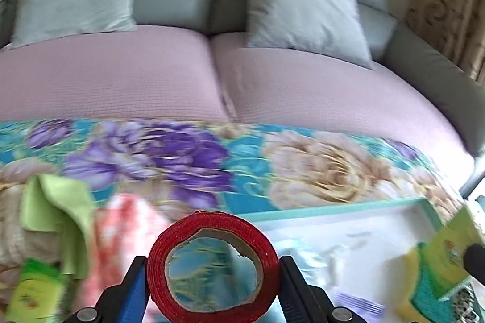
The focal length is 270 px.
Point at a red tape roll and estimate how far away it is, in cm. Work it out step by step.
Position in the image: (238, 232)
Edge pixels: (148, 282), (278, 258)
Size in pixels = sqrt((278 - 148)**2 + (282 - 258)**2) = 132 px
True size ~ 5.6 cm
Distance = focal length * true size / size in pixels = 270 * 5.6 / 132 = 11.5 cm
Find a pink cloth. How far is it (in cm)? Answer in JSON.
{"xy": [268, 85], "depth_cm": 51.0}
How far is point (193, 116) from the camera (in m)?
0.436
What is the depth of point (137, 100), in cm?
42.1
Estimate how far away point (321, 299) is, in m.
0.084
